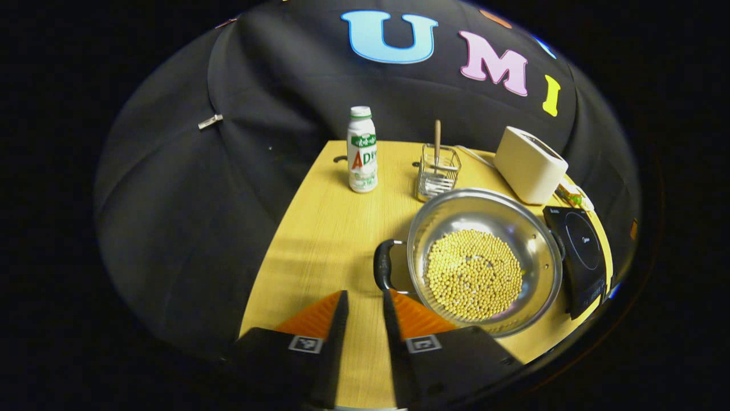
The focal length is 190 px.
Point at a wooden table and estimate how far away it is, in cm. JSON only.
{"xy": [325, 245], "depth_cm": 29.7}
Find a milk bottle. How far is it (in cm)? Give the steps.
Position in the image: (362, 149)
Endpoints: (347, 149), (377, 149)
Size in pixels = 377 - 347 = 30 px
Real size ≈ 5.4 cm
Distance from the camera = focal length * real size / size in pixels = 190 * 5.4 / 30 = 34.2 cm
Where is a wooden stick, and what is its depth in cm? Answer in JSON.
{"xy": [437, 134], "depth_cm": 35.6}
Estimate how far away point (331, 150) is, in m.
0.540
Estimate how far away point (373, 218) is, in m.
0.345
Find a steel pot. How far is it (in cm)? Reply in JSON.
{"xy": [456, 214], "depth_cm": 31.3}
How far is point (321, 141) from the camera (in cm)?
62.1
